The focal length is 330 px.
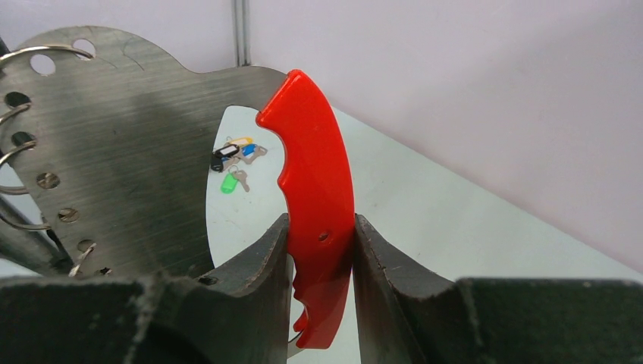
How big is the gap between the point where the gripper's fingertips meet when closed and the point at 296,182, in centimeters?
4.8

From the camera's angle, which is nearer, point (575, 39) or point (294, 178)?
point (294, 178)

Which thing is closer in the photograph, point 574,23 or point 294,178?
point 294,178

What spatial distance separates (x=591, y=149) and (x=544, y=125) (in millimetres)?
74

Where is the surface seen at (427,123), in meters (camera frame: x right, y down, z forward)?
(0.207, -0.121, 0.656)

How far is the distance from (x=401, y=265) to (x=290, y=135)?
4.9 centimetres

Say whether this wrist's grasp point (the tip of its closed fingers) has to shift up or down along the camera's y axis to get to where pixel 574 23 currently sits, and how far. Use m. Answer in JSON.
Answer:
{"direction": "up", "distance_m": 0.237}

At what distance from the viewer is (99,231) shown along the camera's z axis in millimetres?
100

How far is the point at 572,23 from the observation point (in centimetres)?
44.3

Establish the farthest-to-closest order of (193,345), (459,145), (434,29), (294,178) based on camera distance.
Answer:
(459,145) → (434,29) → (294,178) → (193,345)

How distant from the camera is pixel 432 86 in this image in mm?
612

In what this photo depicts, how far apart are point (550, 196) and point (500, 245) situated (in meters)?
0.136

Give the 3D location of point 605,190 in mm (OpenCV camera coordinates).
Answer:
(451, 12, 517)

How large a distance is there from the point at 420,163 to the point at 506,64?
0.234m

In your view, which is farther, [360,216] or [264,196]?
[264,196]

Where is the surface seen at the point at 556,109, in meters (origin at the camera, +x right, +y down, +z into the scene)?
(0.363, -0.115, 0.505)

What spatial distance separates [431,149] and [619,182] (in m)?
0.303

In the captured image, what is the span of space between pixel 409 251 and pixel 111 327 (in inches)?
20.25

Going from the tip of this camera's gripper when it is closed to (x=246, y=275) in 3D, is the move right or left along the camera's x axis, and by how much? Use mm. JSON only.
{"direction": "left", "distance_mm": 18}

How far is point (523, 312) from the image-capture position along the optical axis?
3.2cm

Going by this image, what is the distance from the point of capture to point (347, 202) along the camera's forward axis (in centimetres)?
11.5

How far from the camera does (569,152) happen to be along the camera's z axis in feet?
1.710

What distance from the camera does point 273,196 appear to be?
1.837 feet

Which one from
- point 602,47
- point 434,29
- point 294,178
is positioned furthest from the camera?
point 434,29

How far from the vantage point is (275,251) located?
0.319 feet

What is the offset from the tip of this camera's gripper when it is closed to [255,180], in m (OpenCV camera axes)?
(-0.122, -0.022, 0.430)

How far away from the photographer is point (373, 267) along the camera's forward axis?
8.7 centimetres
